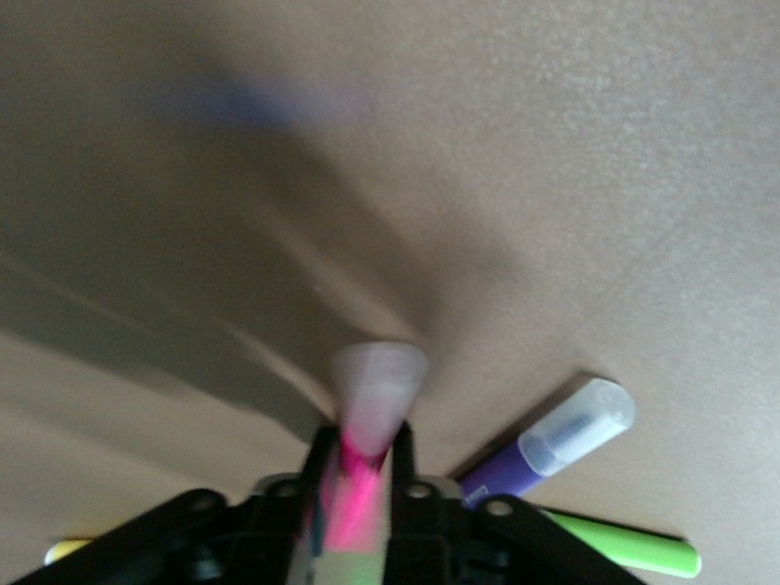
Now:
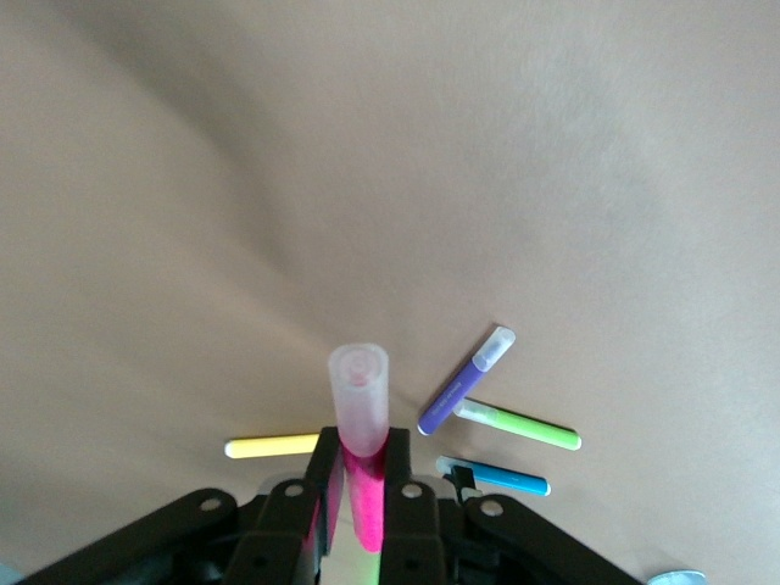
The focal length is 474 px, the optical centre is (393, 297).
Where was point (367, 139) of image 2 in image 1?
out of view
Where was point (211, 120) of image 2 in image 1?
out of view
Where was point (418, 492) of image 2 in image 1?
on the gripper
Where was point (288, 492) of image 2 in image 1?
on the gripper
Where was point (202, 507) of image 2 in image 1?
on the gripper
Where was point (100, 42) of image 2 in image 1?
out of view
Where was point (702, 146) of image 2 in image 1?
out of view
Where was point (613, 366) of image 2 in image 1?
out of view
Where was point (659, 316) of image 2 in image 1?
out of view
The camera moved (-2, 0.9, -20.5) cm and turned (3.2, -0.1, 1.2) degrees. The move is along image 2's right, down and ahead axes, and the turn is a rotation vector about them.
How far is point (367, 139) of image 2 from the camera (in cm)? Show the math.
Match in image 1: out of view, so can't triangulate
Estimated depth ≈ 24.1 cm
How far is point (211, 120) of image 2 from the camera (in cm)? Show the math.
Match in image 1: out of view, so can't triangulate
Estimated depth ≈ 23.3 cm
